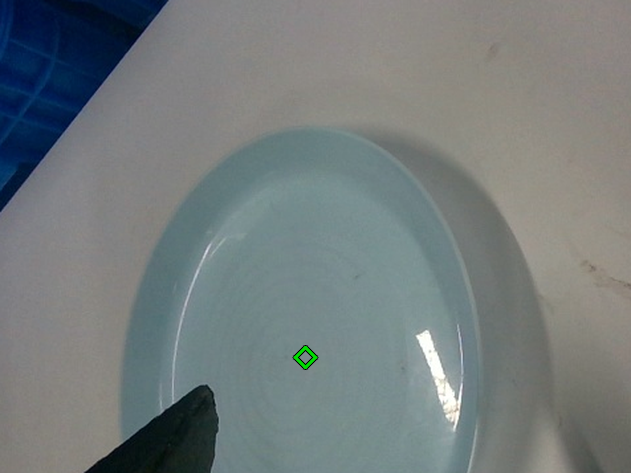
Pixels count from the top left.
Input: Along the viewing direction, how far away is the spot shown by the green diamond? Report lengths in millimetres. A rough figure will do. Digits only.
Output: 205
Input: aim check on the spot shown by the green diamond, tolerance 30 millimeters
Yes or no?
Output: No
